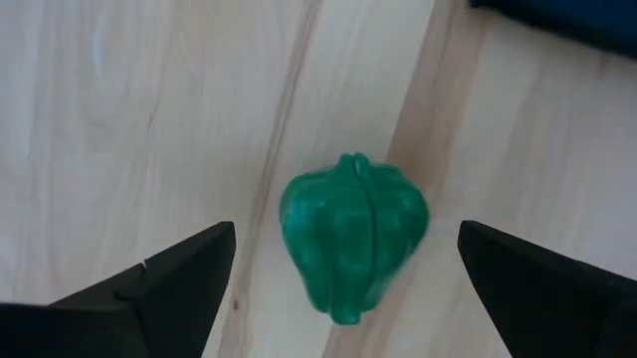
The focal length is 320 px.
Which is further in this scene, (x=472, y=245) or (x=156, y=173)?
(x=156, y=173)

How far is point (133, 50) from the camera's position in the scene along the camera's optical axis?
0.12 meters

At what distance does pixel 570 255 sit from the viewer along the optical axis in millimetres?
144

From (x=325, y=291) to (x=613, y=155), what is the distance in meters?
0.13

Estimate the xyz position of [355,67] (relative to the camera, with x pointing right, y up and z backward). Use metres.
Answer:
(0.014, 0.045, -0.126)

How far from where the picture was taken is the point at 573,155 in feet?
0.44

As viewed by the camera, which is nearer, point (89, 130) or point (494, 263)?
point (494, 263)

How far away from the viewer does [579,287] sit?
0.209 ft

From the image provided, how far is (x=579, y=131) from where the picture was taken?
0.13 m

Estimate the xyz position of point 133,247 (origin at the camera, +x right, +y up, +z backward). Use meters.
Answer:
(-0.083, -0.029, -0.141)

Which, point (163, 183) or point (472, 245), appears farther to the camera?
point (163, 183)

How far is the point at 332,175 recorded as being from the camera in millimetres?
120

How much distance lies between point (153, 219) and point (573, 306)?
0.473 feet

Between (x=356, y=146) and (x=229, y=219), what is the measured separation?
0.205 ft

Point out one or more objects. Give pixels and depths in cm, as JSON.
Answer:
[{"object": "dark green rounded toy pepper", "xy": [354, 236], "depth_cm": 11.1}]

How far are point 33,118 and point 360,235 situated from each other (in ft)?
0.45

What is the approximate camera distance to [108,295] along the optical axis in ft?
0.20

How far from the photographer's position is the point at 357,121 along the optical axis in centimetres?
13.0
